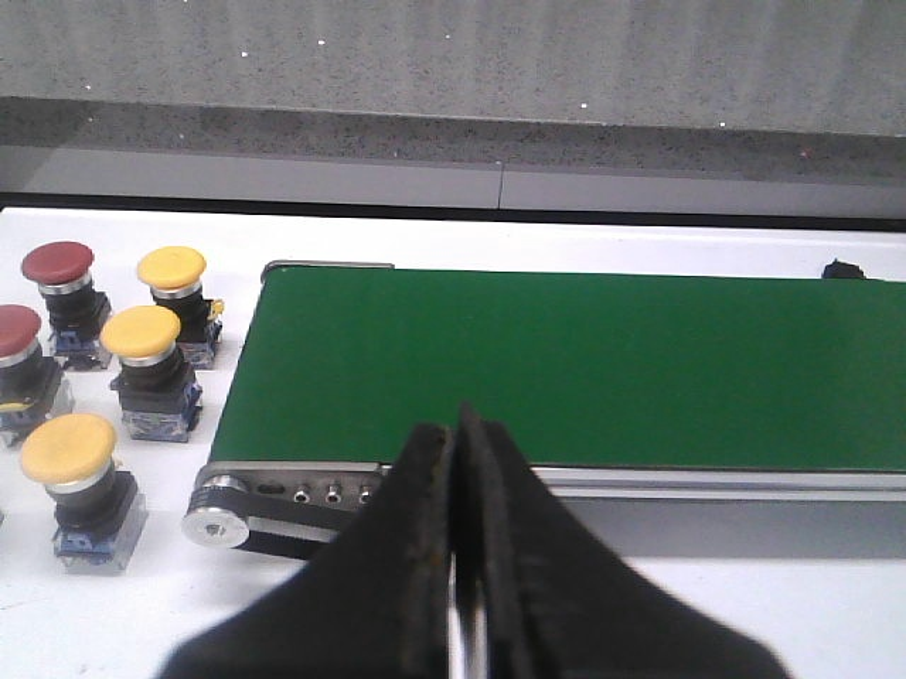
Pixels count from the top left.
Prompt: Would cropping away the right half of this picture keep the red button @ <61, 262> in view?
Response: yes

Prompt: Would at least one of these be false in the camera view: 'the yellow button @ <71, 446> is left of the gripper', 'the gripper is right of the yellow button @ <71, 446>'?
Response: no

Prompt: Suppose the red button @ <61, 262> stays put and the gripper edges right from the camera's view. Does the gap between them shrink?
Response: no

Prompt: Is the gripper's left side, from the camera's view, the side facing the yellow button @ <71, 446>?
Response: yes

